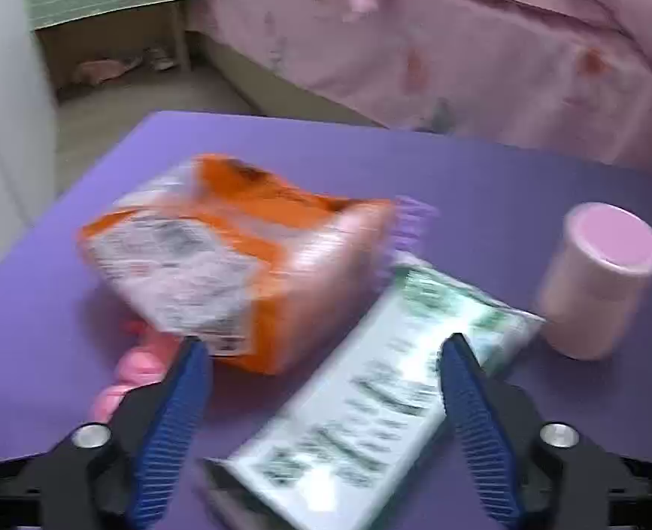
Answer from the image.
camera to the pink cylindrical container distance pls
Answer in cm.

18.3

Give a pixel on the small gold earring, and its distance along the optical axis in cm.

can't see any small gold earring

